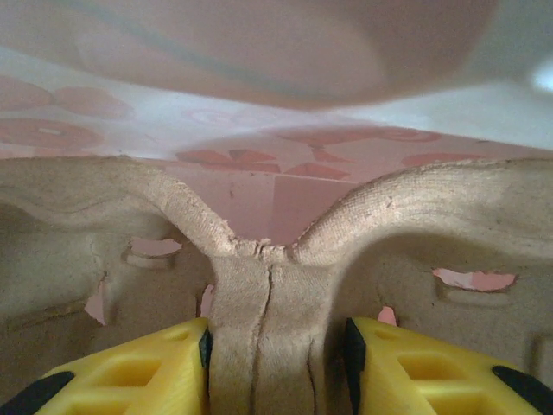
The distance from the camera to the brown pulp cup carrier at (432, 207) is 8 centimetres.
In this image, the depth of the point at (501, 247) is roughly 8 centimetres.
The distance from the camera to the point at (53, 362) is 11 centimetres.
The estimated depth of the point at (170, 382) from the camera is 6 centimetres.
